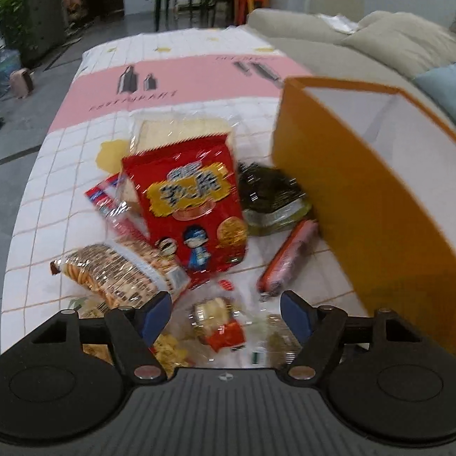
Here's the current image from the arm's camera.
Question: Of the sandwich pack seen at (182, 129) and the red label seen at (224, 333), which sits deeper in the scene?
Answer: the sandwich pack

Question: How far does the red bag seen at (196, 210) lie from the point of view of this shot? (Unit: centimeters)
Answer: 20.4 cm

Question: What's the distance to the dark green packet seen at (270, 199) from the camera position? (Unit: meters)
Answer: 0.267 m

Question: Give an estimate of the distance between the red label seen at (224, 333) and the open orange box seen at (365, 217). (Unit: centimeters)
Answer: 13.7 cm

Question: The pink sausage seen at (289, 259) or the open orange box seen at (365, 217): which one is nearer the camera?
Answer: the open orange box

